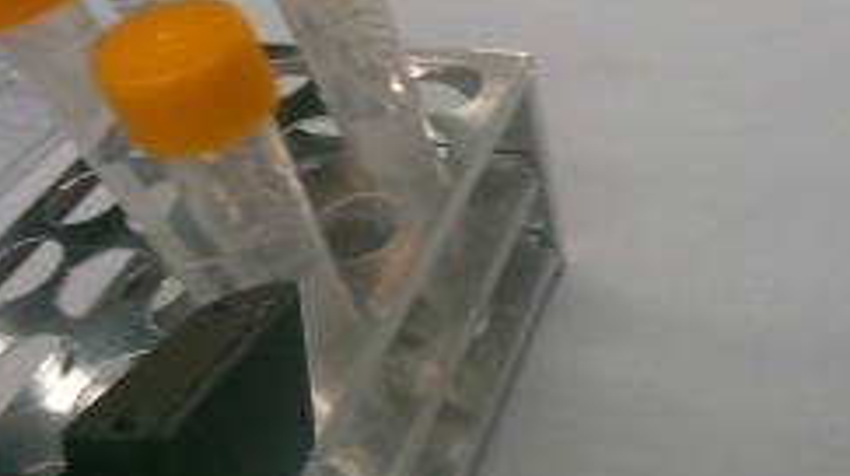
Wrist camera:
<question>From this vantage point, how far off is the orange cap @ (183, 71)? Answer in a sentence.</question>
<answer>From where the picture was taken, the orange cap @ (183, 71) is about 0.093 m away.</answer>
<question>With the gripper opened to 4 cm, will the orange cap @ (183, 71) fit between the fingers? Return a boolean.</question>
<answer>true</answer>
